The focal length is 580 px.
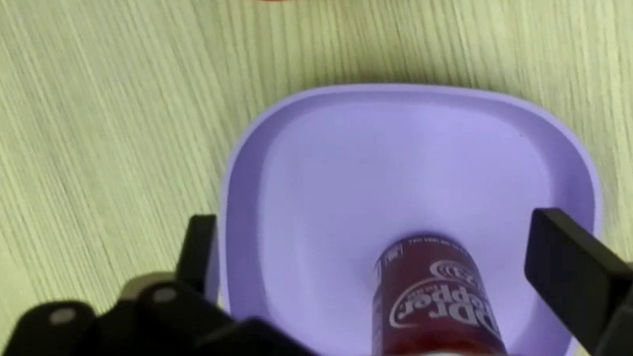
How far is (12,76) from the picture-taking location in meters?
0.321

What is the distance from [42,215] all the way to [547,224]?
301 mm

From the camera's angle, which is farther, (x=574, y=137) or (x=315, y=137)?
(x=315, y=137)

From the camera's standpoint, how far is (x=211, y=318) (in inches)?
4.11

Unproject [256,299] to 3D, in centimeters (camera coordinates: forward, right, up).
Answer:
(34.0, -3.6, -7.2)

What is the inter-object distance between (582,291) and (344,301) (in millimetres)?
212

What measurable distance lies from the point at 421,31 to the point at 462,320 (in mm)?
140

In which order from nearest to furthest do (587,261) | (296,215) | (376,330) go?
(587,261) < (376,330) < (296,215)

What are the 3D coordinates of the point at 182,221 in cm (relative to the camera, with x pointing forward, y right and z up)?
(33.9, -8.0, -2.6)

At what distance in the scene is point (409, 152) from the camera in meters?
0.309

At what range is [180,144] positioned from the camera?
0.323 metres

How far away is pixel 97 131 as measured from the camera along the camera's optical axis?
1.070 ft

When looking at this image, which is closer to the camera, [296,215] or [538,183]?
[538,183]

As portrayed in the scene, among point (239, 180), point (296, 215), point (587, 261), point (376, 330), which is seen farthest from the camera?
point (296, 215)

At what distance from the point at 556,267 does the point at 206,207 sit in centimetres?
22.1

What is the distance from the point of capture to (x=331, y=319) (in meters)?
0.346

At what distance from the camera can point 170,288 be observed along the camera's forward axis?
0.113 metres

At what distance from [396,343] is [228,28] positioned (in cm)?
17.7

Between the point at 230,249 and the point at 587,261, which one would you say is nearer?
the point at 587,261

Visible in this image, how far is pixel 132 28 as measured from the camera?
305mm

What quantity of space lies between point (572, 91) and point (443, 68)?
0.062m

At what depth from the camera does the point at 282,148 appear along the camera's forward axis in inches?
12.42

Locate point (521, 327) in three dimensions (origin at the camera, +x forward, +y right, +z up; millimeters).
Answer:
(333, 113, -83)
